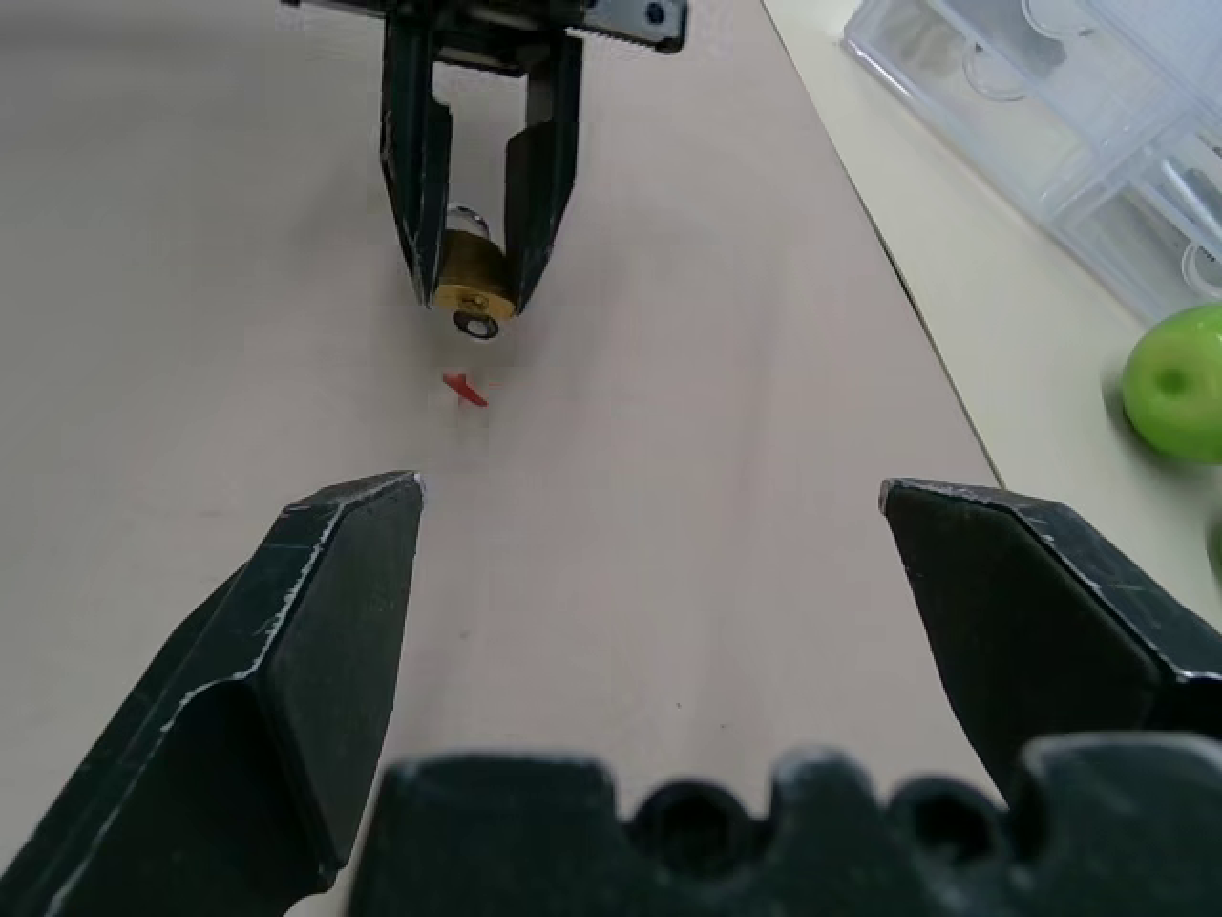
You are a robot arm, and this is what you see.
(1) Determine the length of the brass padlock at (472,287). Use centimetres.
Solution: I'd put the brass padlock at (472,287) at 2.8 cm.
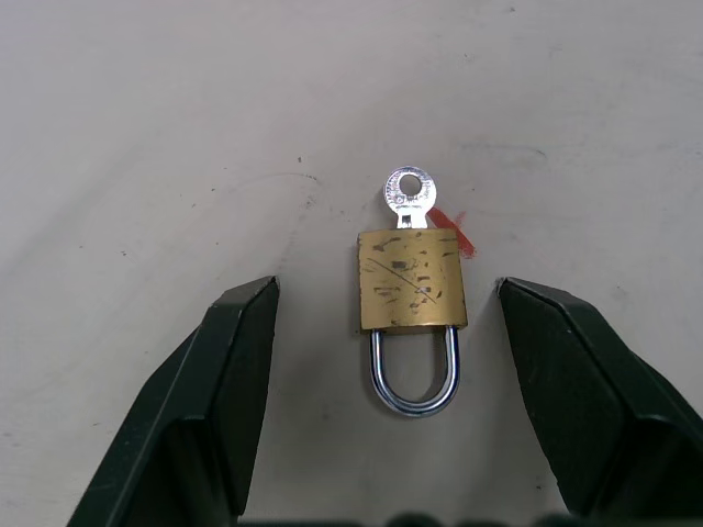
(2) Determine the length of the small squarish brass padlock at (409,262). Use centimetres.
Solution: I'd put the small squarish brass padlock at (409,262) at 5.9 cm.
